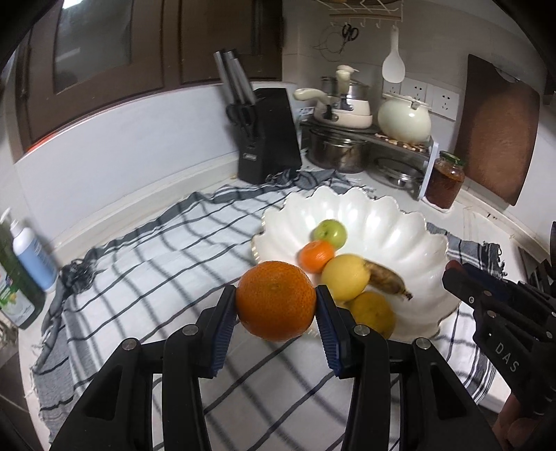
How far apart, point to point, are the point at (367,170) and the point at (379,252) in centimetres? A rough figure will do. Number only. 38
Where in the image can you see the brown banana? (387,279)
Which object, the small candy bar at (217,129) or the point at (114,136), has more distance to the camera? not visible
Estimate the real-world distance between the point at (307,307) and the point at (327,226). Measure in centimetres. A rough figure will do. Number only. 22
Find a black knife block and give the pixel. (268,135)
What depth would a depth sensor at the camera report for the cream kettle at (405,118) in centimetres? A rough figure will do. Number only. 41
